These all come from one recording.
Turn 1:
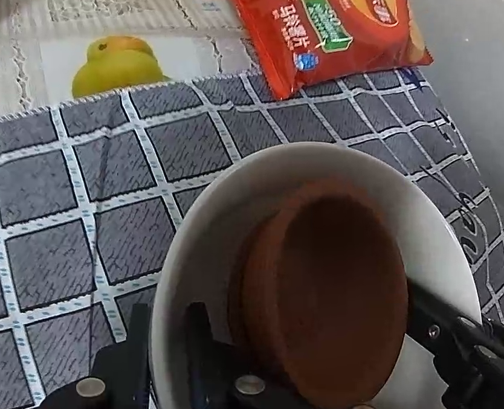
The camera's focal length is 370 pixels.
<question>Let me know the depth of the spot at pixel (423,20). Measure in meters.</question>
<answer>Approx. 0.428 m.</answer>
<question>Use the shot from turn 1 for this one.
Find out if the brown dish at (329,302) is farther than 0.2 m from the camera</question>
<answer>Nope.</answer>
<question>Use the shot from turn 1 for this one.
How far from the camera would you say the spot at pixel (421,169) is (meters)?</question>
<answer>Approx. 0.264 m.</answer>
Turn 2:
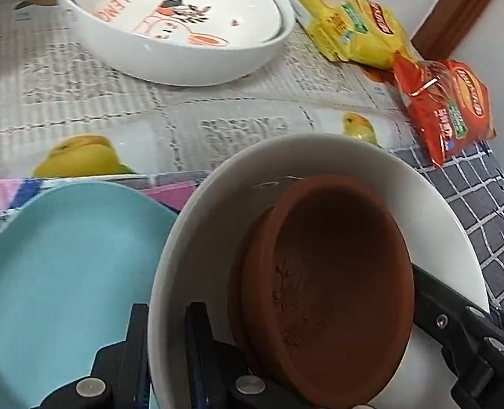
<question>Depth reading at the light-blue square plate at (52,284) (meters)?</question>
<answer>Approx. 0.156 m.</answer>
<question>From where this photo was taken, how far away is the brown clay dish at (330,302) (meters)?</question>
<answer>Approx. 0.130 m.</answer>
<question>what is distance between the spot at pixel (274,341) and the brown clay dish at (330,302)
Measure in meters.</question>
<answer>Approx. 0.046 m.</answer>
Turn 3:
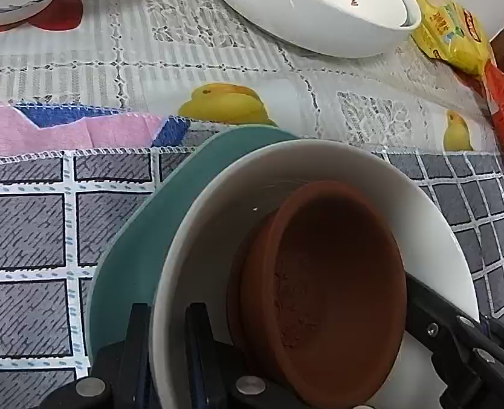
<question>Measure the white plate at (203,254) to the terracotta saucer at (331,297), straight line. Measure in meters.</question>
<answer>Approx. 0.054 m.</answer>
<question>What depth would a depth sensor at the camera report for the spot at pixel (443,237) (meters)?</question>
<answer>Approx. 0.135 m.</answer>
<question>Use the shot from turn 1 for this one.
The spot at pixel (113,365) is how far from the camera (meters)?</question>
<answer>Approx. 0.077 m.</answer>
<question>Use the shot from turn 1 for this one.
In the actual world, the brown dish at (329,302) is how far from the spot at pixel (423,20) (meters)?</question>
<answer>Approx. 0.469 m.</answer>
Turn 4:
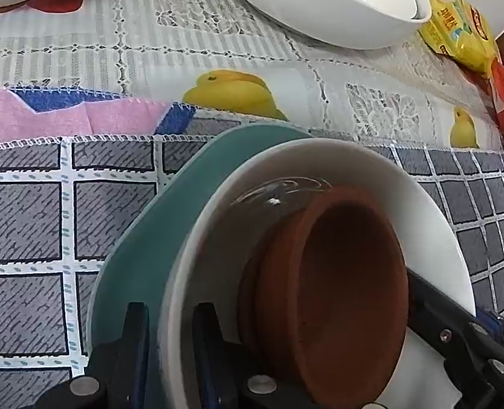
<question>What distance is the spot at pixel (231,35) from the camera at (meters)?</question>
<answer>Approx. 0.232 m.</answer>
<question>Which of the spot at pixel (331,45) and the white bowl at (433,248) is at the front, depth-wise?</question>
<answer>The white bowl at (433,248).</answer>
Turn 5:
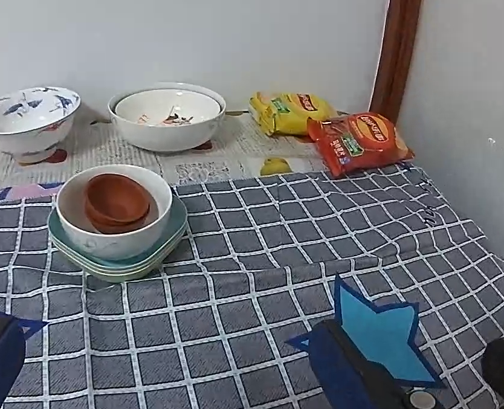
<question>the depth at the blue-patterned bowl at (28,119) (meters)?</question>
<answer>Approx. 0.566 m.</answer>
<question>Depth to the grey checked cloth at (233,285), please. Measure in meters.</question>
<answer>Approx. 0.373 m.</answer>
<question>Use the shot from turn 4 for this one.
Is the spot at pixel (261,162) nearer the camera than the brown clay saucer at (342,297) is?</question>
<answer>Yep.</answer>
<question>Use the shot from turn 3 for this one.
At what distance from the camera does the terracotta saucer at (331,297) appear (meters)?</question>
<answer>Approx. 0.131 m.</answer>
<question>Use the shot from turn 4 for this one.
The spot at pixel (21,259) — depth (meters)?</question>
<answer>Approx. 0.127 m.</answer>
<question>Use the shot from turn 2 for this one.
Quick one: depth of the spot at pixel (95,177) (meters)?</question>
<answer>Approx. 0.208 m.</answer>
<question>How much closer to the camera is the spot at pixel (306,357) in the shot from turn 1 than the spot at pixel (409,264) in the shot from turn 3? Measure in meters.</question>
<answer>0.030 m.</answer>
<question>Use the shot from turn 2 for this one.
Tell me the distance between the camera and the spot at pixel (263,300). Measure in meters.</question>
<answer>Approx. 0.091 m.</answer>
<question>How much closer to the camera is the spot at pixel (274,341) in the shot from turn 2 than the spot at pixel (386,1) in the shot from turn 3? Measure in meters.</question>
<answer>0.200 m.</answer>
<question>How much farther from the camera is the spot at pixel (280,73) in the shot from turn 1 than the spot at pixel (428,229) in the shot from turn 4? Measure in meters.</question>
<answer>0.080 m.</answer>
